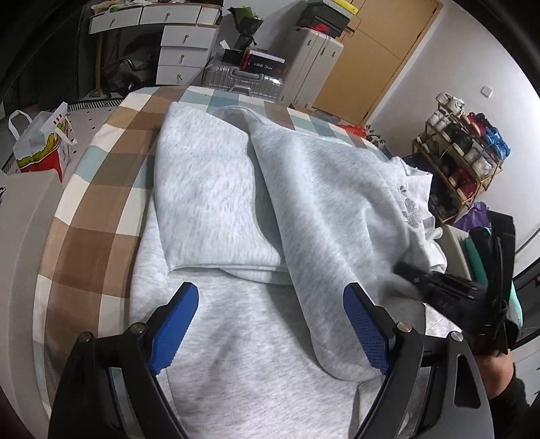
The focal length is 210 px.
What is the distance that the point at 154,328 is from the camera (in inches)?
2.63

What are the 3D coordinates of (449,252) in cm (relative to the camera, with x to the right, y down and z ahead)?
(38.9, 4.5, 32.8)

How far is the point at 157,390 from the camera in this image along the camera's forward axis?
0.129 ft

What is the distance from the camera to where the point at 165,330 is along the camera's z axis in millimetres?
69

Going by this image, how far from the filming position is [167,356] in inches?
2.60

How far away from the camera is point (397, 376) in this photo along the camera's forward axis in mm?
44

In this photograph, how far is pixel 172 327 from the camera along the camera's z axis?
76mm

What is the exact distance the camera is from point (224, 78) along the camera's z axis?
882 millimetres

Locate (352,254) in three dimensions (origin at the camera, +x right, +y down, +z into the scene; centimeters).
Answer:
(6.6, 1.8, 15.9)

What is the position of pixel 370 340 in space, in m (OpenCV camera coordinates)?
(0.043, 0.047, 0.074)

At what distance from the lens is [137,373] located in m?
0.043

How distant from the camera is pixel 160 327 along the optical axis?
68 millimetres
